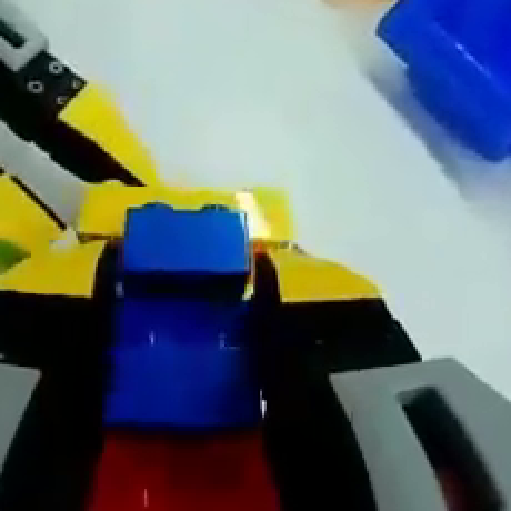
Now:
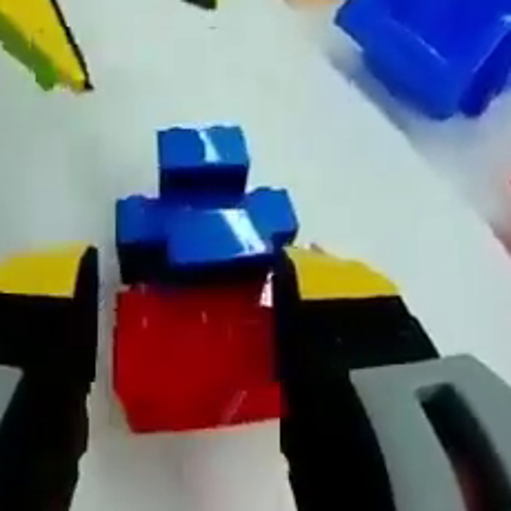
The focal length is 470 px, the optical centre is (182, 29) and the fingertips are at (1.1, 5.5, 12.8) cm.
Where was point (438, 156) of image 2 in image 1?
[489, 206]
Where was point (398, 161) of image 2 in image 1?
[442, 206]
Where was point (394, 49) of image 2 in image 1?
[444, 71]
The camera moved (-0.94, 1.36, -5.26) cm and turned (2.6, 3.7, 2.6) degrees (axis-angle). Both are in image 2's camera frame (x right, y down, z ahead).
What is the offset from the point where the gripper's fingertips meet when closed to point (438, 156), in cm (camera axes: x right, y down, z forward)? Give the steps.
In image 1: (489, 206)
Lens distortion: too large to triangulate
Estimated depth ~ 24.0 cm
Right of the camera ~ 15.1 cm
Down from the camera ~ 7.5 cm
From the fingertips = (right, down, depth) - fingertips = (15.1, 7.5, 24.0) - (1.1, 5.5, 12.8) = (14.0, 2.0, 11.2) cm
Between the fingers? no
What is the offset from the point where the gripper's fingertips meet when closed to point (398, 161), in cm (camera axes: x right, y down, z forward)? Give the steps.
In image 1: (442, 206)
Lens distortion: too large to triangulate
Estimated depth ~ 23.9 cm
Right of the camera ~ 12.2 cm
Down from the camera ~ 7.5 cm
From the fingertips = (right, down, depth) - fingertips = (12.2, 7.5, 23.9) - (1.1, 5.5, 12.8) = (11.1, 2.0, 11.1) cm
Between the fingers? no
